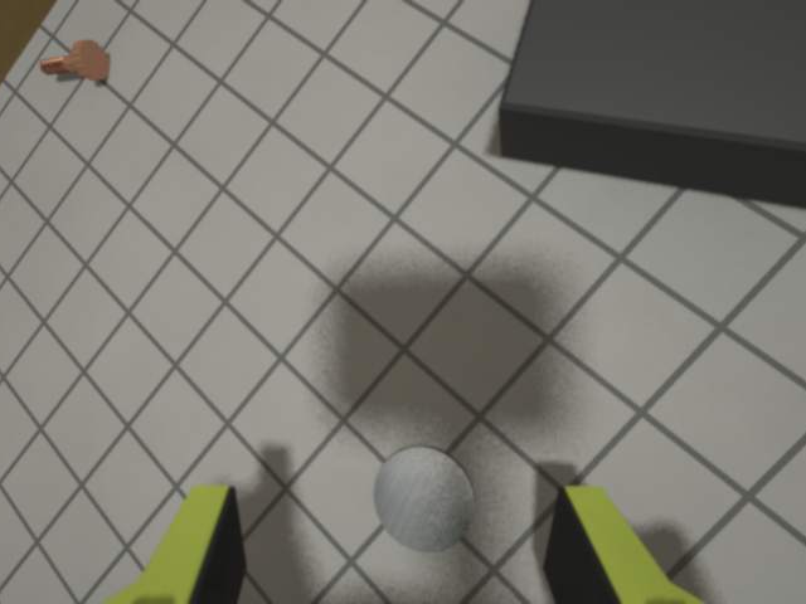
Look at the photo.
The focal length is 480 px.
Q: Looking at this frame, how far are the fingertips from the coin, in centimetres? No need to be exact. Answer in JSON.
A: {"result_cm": 2}
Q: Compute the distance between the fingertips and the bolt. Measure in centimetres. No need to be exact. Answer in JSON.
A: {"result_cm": 17}
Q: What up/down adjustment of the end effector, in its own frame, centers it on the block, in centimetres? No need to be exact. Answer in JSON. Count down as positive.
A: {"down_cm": -8}
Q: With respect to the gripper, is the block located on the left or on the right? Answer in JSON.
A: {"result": "right"}
